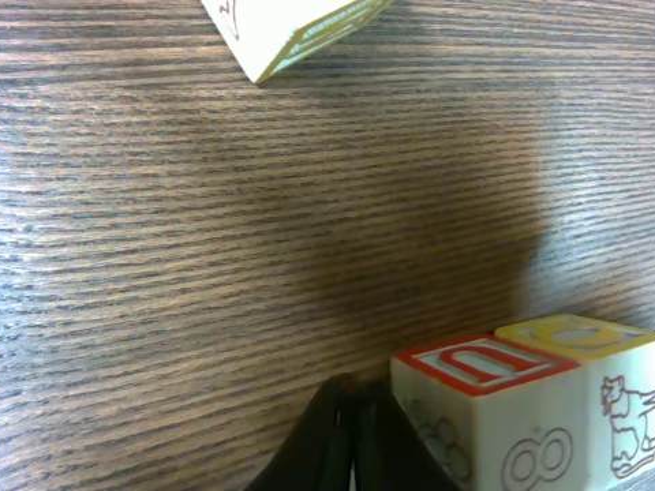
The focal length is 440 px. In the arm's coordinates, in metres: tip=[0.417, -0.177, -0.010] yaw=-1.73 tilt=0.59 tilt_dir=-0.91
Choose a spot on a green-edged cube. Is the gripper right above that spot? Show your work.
Green-edged cube: at (287, 27)
Going straight down, the gripper lands at: (341, 394)
Error right in the picture ≈ -0.022 m
Error up in the picture ≈ 0.066 m
Picture right, in the arm's axes = (cos(yaw), sin(yaw)) = (cos(-1.73), sin(-1.73)) = (-0.159, -0.987)
Picture up, in the arm's axes = (-sin(yaw), cos(yaw)) = (0.987, -0.159)
Move = error right × picture right + error up × picture up = -0.022 × (-0.159, -0.987) + 0.066 × (0.987, -0.159) = (0.069, 0.011) m
New position = tip + move = (0.417, -0.177) + (0.069, 0.011) = (0.486, -0.166) m
Length of the move = √(0.069² + 0.011²) = 0.070 m
Lined up (within 0.02 m)? 0.070 ≥ 0.02, so no
